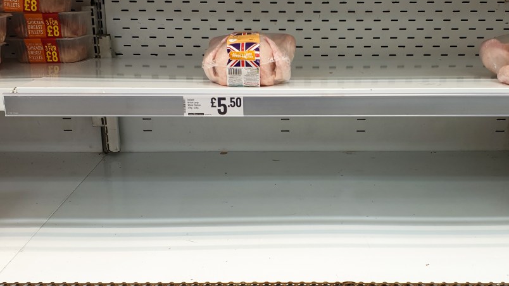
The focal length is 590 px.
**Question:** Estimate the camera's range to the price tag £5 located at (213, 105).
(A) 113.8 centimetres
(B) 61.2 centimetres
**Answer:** (A)

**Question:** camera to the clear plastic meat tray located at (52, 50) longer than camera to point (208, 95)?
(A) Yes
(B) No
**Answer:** (A)

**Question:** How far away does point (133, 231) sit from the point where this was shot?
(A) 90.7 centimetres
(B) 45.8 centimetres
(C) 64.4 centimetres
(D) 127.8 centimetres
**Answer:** (D)

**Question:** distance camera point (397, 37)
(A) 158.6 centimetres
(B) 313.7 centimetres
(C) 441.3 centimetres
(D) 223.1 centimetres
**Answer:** (A)

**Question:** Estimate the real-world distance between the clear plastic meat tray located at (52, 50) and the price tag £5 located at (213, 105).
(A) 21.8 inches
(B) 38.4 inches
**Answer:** (A)

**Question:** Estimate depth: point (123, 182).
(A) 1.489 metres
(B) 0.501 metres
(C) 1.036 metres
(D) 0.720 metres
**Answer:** (A)

